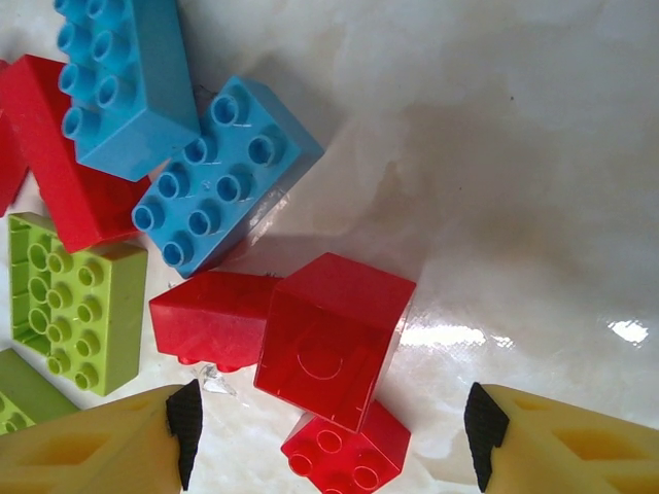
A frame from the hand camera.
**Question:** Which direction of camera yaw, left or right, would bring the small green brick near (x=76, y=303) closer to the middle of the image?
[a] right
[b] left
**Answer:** b

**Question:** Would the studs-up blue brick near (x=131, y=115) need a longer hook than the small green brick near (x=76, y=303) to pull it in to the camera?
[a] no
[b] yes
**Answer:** a

